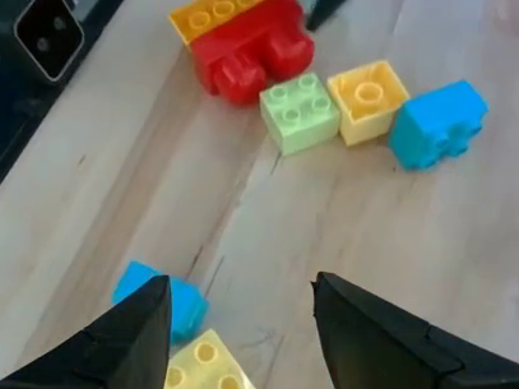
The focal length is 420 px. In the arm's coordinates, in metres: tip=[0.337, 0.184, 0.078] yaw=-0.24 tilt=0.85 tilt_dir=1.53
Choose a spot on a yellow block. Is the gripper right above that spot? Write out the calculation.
Yellow block: pixel (209, 388)
Going straight down, the gripper lands at: (279, 354)
Offset right in the image ≈ -0.026 m
Offset up in the image ≈ -0.016 m
Image right, in the arm's axes = (cos(yaw), sin(yaw)) = (cos(-0.24), sin(-0.24)) = (0.971, -0.238)
Image up, in the arm's axes = (-sin(yaw), cos(yaw)) = (0.238, 0.971)
Move = offset right × image right + offset up × image up = -0.026 × (0.971, -0.238) + (-0.016) × (0.238, 0.971) = (-0.029, -0.009) m
Target = tip + move = (0.337, 0.184) + (-0.029, -0.009) = (0.308, 0.175) m
Distance to move = √((-0.029)² + (-0.009)²) = 0.030 m
Lined up (within 0.02 m)? 0.030 ≥ 0.02, so no
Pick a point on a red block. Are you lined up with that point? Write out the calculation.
Red block: pixel (255, 51)
Going straight down, the gripper lands at: (279, 354)
Offset right in the image ≈ 0.000 m
Offset up in the image ≈ 0.160 m
Image right, in the arm's axes = (cos(yaw), sin(yaw)) = (cos(-0.24), sin(-0.24)) = (0.971, -0.238)
Image up, in the arm's axes = (-sin(yaw), cos(yaw)) = (0.238, 0.971)
Move = offset right × image right + offset up × image up = 0.000 × (0.971, -0.238) + 0.160 × (0.238, 0.971) = (0.038, 0.155) m
Target = tip + move = (0.337, 0.184) + (0.038, 0.155) = (0.375, 0.339) m
Distance to move = √(0.038² + 0.155²) = 0.160 m
Lined up (within 0.02 m)? 0.160 ≥ 0.02, so no
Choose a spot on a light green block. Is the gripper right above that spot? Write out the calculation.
Light green block: pixel (300, 112)
Going straight down, the gripper lands at: (279, 354)
Offset right in the image ≈ 0.020 m
Offset up in the image ≈ 0.113 m
Image right, in the arm's axes = (cos(yaw), sin(yaw)) = (cos(-0.24), sin(-0.24)) = (0.971, -0.238)
Image up, in the arm's axes = (-sin(yaw), cos(yaw)) = (0.238, 0.971)
Move = offset right × image right + offset up × image up = 0.020 × (0.971, -0.238) + 0.113 × (0.238, 0.971) = (0.046, 0.105) m
Target = tip + move = (0.337, 0.184) + (0.046, 0.105) = (0.383, 0.289) m
Distance to move = √(0.046² + 0.105²) = 0.115 m
Lined up (within 0.02 m)? 0.115 ≥ 0.02, so no
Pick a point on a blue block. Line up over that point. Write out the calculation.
Blue block: pixel (439, 119)
Going straight down, the gripper lands at: (279, 354)
Offset right in the image ≈ 0.080 m
Offset up in the image ≈ 0.094 m
Image right, in the arm's axes = (cos(yaw), sin(yaw)) = (cos(-0.24), sin(-0.24)) = (0.971, -0.238)
Image up, in the arm's axes = (-sin(yaw), cos(yaw)) = (0.238, 0.971)
Move = offset right × image right + offset up × image up = 0.080 × (0.971, -0.238) + 0.094 × (0.238, 0.971) = (0.100, 0.072) m
Target = tip + move = (0.337, 0.184) + (0.100, 0.072) = (0.437, 0.256) m
Distance to move = √(0.100² + 0.072²) = 0.123 m
Lined up already (within 0.02 m)? 0.123 ≥ 0.02, so no
